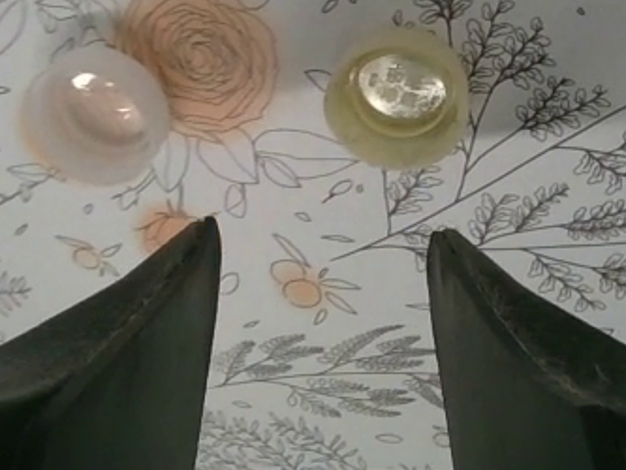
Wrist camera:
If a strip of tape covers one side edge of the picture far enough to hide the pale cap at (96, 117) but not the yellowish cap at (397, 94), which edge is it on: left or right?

Left.

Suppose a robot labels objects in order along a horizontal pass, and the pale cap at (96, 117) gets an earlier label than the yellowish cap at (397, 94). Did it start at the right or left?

Left.

